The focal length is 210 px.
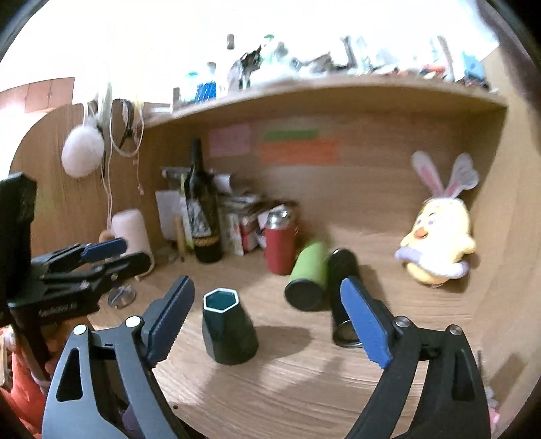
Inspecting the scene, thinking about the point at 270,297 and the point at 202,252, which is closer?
the point at 270,297

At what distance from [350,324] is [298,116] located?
1.502 ft

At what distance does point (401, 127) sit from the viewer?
36.1cm

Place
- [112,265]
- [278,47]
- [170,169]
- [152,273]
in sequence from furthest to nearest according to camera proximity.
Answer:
[170,169], [152,273], [278,47], [112,265]

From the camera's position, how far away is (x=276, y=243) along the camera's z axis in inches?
16.12

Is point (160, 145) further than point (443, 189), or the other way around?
point (160, 145)

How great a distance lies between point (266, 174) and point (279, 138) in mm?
106

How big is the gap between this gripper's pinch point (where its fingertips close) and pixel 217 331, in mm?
133

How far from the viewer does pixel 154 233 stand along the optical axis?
1.797 ft

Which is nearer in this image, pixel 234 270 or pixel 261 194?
pixel 234 270

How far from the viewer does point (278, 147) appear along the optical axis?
1.692 ft

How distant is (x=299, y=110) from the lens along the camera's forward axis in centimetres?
40.3

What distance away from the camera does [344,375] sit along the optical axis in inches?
7.68

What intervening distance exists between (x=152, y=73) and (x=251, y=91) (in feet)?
1.636

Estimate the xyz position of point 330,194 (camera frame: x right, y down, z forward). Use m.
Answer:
(0.159, -0.074, 0.497)

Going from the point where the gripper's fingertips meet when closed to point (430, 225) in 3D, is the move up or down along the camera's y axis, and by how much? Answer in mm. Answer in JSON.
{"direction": "up", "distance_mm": 35}

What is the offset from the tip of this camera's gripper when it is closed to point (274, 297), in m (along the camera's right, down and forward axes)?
(0.013, 0.097, 0.237)

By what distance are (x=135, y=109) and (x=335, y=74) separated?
458mm

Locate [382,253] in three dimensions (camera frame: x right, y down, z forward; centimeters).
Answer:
(29.0, 7.3, 46.0)

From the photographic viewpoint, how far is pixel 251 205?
0.499 metres

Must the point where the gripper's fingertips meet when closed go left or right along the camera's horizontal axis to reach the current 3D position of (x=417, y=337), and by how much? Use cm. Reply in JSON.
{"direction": "right", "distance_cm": 5.9}

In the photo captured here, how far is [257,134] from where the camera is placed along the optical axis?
20.78 inches

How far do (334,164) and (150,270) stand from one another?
0.516 metres

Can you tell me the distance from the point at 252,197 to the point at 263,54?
1.179 feet

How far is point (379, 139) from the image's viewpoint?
39.6 centimetres

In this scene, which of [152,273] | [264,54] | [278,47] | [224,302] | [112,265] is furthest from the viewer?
[152,273]

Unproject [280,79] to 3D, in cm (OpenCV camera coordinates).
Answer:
(1.9, -20.1, 23.9)
